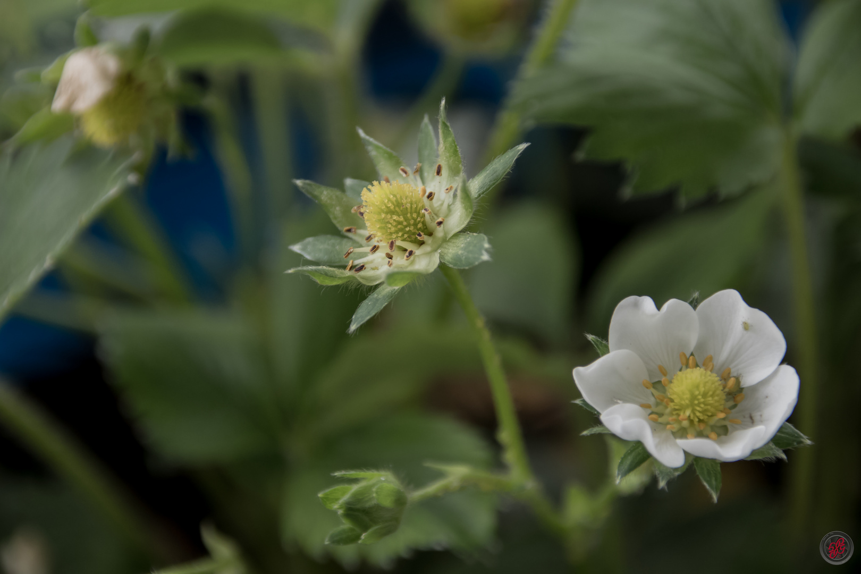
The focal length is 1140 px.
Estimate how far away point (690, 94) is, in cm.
17.1
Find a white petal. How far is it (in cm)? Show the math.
Pixel: (752, 418)
Edges: (708, 458), (797, 379)
Apparent size = sqrt((797 - 708)^2 + (458 - 379)^2) = 119 px
Real size: about 1.3 cm
Depth = focal length * real size / apparent size = 1140 * 1.3 / 119 = 12.5 cm
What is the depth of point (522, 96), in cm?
16.6
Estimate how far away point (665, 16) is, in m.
0.178
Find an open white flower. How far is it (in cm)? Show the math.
Pixel: (686, 386)
Edges: (574, 372), (796, 383)
Apparent size = sqrt((796 - 574)^2 + (383 - 372)^2) = 222 px
Real size: about 2.5 cm
Depth = focal length * real size / apparent size = 1140 * 2.5 / 222 = 12.8 cm
